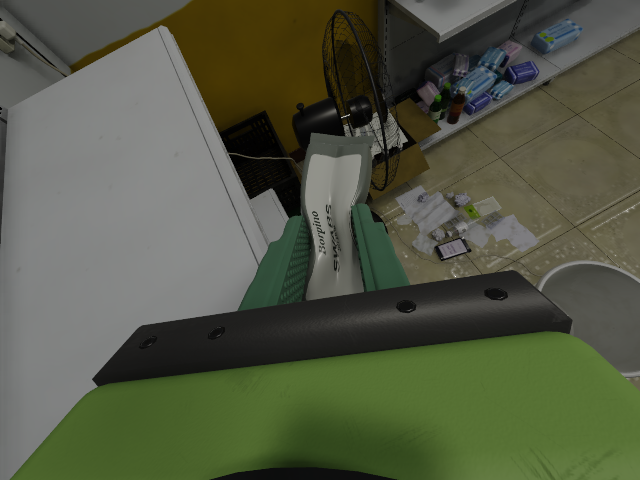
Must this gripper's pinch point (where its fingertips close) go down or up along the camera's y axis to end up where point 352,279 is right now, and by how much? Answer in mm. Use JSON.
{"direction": "down", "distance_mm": 35}

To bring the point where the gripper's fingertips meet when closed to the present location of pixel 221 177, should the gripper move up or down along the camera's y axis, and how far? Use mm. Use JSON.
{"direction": "up", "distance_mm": 61}

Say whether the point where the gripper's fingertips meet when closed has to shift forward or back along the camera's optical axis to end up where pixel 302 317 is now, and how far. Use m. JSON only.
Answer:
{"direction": "back", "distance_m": 0.114}

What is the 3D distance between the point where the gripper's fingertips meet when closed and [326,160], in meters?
0.054

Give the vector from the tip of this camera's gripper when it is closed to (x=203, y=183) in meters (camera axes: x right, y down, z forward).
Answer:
(-0.137, -0.053, 0.116)

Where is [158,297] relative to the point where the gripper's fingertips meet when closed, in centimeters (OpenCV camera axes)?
(-16.1, 6.4, 7.3)

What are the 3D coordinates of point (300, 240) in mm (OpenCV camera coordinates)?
(-11, 0, 156)

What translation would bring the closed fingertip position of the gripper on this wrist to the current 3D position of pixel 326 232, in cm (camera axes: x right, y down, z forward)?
(-0.3, 0.4, -0.4)

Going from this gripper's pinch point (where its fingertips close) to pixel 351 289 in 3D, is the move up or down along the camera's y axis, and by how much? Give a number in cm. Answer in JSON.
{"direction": "down", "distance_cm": 4.2}

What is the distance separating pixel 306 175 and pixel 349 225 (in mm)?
51

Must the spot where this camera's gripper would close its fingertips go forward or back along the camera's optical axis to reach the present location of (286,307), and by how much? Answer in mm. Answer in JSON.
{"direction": "back", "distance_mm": 109}

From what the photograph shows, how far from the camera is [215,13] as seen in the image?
966 mm

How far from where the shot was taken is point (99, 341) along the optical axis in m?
0.254

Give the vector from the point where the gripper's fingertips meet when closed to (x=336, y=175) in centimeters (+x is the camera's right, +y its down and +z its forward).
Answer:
(0.5, -3.8, 1.3)

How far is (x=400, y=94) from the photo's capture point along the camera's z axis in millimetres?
1591

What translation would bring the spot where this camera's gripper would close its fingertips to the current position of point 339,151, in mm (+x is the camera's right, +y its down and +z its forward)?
(8, -58, 22)

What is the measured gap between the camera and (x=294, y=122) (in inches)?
26.88

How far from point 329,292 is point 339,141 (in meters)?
0.121

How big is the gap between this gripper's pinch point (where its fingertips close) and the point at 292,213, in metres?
1.175

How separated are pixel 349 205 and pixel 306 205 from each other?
3.0 centimetres
